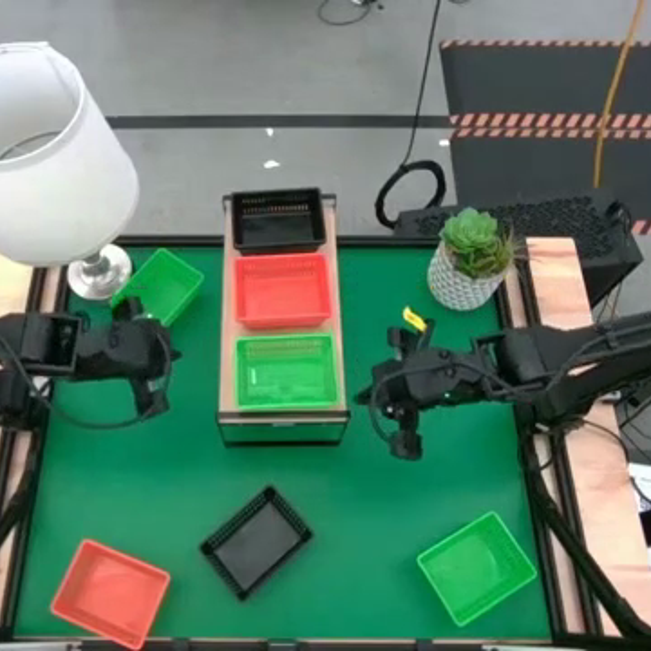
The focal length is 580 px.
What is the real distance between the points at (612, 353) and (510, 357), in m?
0.110
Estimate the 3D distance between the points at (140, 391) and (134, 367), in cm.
4.3
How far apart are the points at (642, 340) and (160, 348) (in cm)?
59.1
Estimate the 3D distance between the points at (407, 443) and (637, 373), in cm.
33.8
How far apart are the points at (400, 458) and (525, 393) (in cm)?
17.5
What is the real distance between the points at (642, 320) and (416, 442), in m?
0.300
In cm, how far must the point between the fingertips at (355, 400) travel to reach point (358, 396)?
1.4
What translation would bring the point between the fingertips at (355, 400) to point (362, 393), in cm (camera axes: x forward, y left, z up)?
-1.6, -0.8, 1.3
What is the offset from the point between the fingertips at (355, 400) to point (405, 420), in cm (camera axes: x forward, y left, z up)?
-7.4, -5.7, -1.7
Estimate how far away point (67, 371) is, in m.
0.717
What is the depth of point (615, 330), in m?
0.659
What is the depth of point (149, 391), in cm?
82.9
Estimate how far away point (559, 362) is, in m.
0.653
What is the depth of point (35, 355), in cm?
70.4
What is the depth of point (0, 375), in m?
0.902
